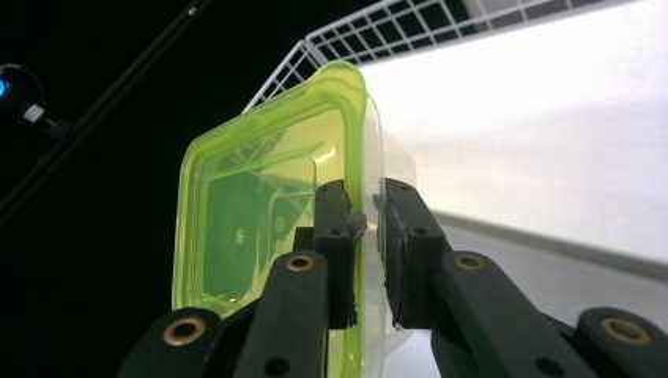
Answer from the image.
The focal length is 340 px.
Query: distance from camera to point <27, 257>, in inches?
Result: Estimated at 36.5 inches.
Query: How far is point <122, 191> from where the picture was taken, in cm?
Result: I'd estimate 103.2 centimeters.
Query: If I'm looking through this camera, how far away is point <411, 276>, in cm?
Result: Looks like 7.8 centimeters.
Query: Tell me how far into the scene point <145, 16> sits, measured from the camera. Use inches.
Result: Point <145, 16> sits about 39.4 inches away.
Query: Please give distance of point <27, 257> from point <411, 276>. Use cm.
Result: Looks like 121.6 centimeters.
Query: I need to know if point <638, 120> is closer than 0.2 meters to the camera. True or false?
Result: True.
